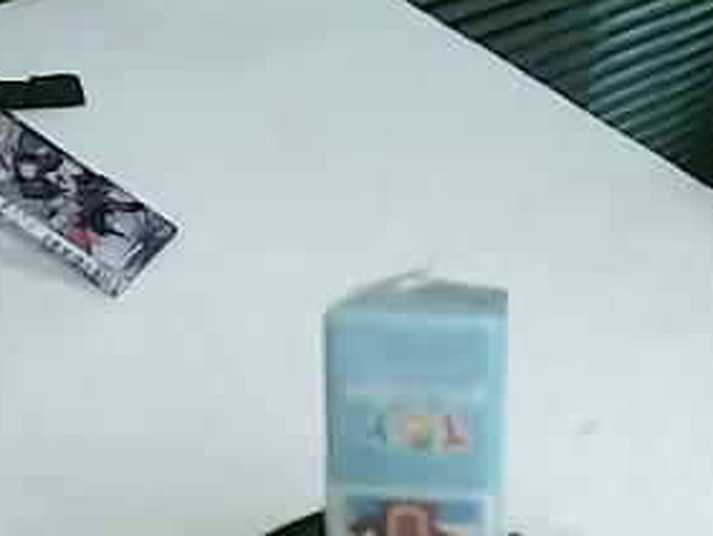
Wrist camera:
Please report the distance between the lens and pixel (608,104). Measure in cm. 115.2 centimeters from the camera.
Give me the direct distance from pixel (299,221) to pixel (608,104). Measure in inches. Estimated: 27.4 inches.
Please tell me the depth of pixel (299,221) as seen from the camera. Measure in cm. The depth is 53.0 centimeters.
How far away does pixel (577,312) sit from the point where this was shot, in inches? 19.1 inches.
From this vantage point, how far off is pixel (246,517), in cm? Maybe 39.9 centimeters.
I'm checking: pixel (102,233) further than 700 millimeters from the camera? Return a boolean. False
